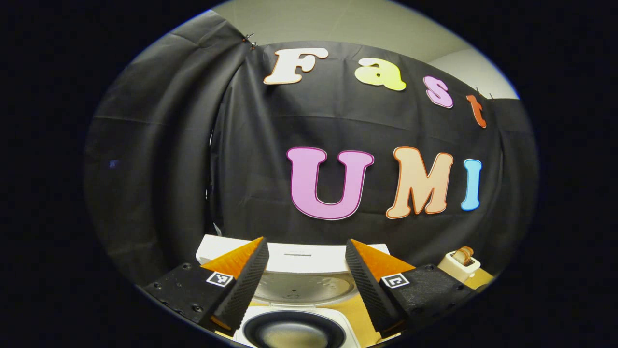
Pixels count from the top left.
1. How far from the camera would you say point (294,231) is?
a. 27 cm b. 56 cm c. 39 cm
b. 56 cm
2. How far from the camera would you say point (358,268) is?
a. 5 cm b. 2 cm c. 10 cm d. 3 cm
c. 10 cm
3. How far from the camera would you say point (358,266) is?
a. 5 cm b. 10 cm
b. 10 cm
